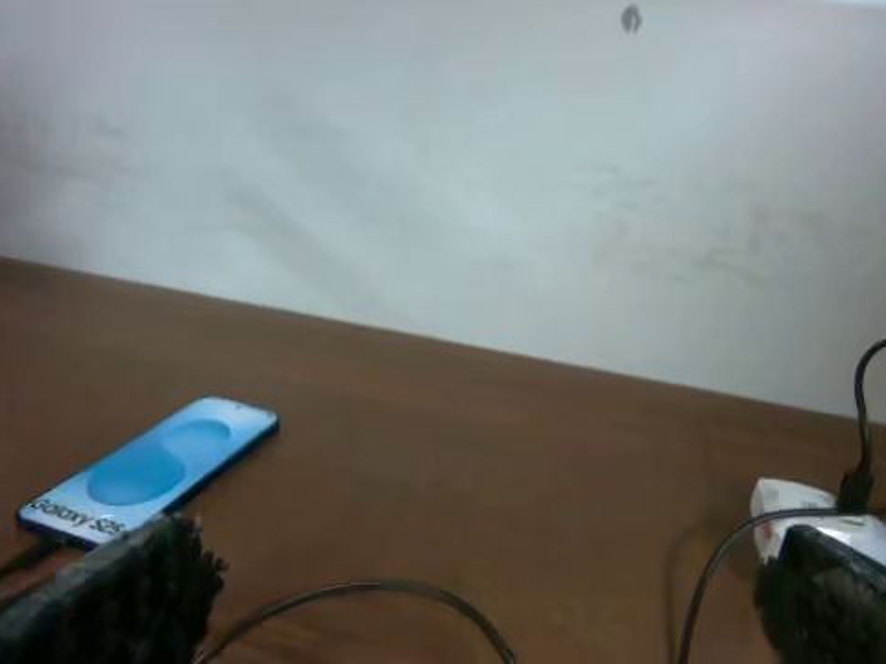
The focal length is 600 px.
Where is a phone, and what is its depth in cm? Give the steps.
Location: (148, 478)
Edge pixels: (48, 538), (259, 409)
Size in pixels = √((259 - 48)² + (538 - 409)²) = 247 px
True size ≈ 15.9 cm
Depth = focal length × true size / size in pixels = 600 × 15.9 / 247 = 38.6 cm
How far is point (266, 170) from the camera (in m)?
0.634
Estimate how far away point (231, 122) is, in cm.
62.3
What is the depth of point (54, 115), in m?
0.655
